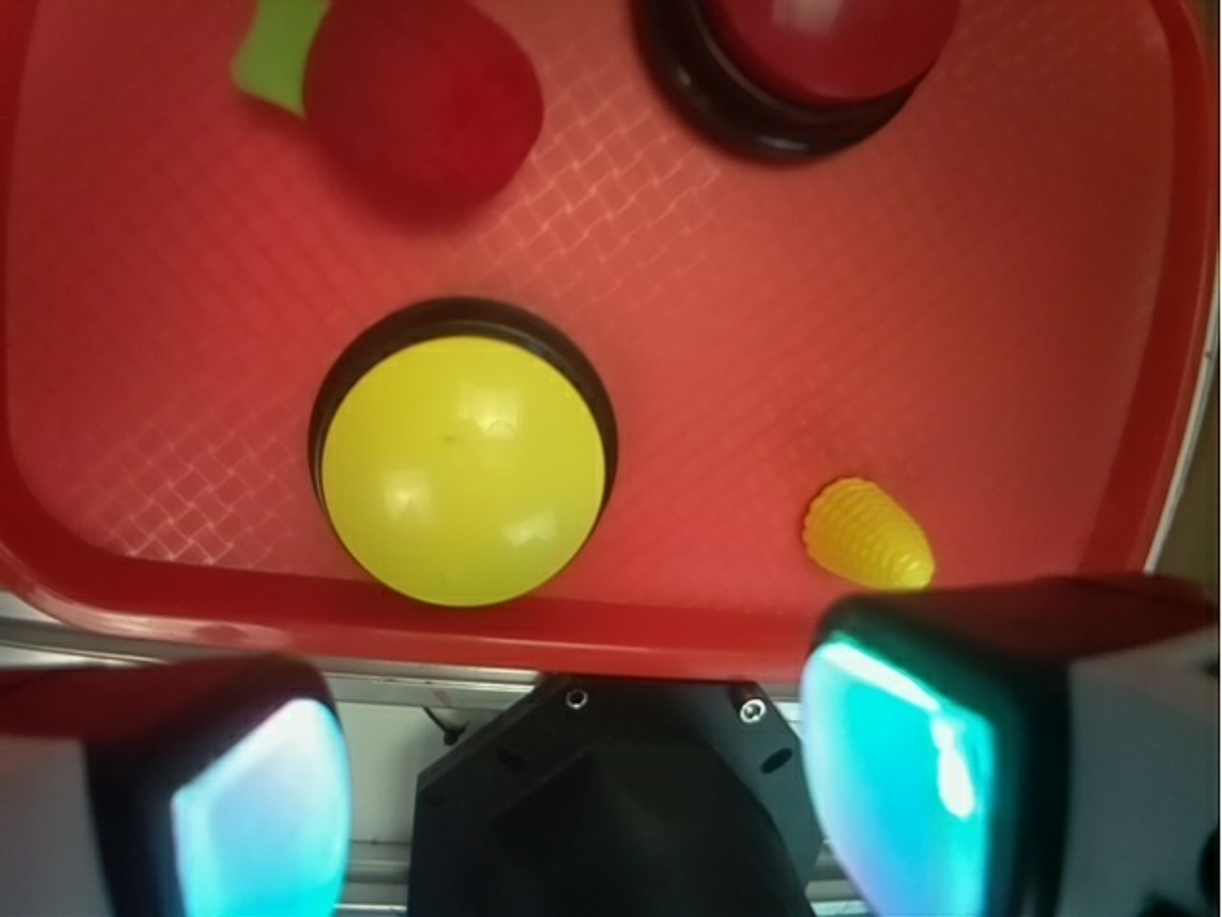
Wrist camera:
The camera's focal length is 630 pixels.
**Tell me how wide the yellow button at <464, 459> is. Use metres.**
about 0.068 metres

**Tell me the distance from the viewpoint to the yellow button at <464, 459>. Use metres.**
about 0.148 metres

